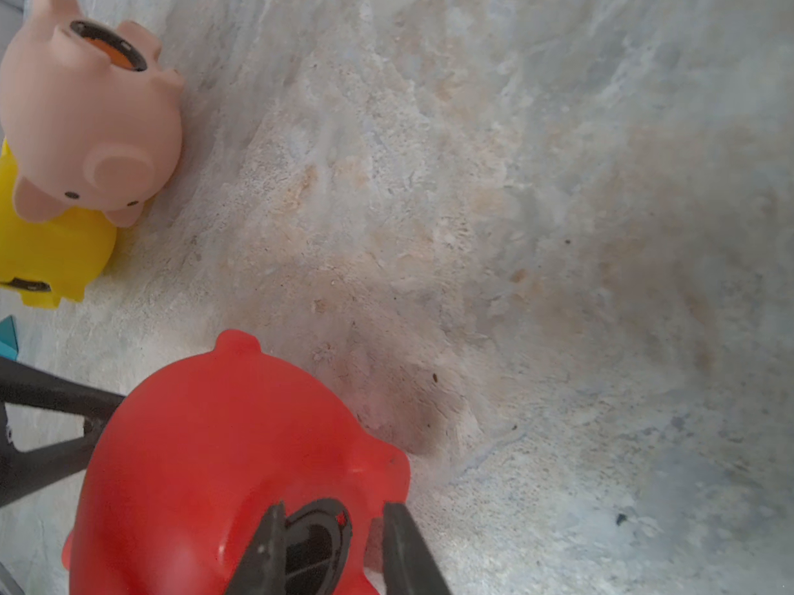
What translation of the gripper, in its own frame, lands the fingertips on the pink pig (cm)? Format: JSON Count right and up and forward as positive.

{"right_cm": -14.0, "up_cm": 6.2, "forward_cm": 19.7}

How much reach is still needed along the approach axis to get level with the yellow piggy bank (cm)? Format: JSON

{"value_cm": 21.4}

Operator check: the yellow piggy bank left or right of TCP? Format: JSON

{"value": "left"}

